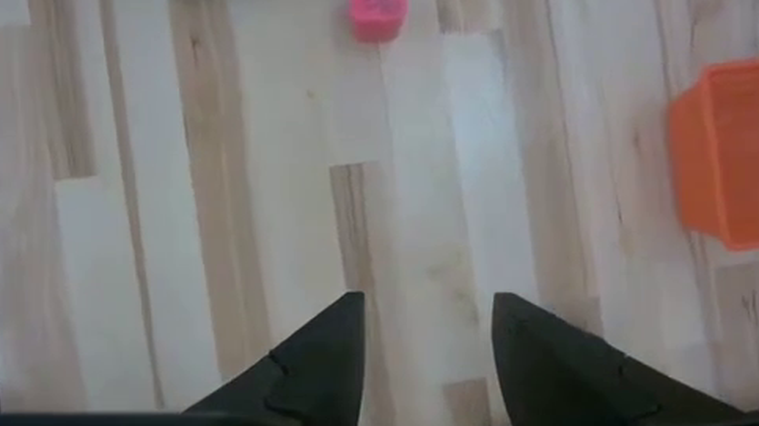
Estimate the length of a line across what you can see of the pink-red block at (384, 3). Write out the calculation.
True size ≈ 3.6 cm
Edge pixels: (348, 3), (407, 3)
Size in pixels = 407 - 348 = 59 px
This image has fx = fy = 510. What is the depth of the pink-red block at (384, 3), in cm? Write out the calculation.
Depth = focal length · true size / size in pixels = 510 · 3.6 / 59 = 31.1 cm
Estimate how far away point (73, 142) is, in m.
0.33
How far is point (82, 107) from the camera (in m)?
0.33
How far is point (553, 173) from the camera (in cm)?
35.5
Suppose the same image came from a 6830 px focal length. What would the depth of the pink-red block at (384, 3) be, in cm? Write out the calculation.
Depth = focal length · true size / size in pixels = 6830 · 3.6 / 59 = 416.7 cm
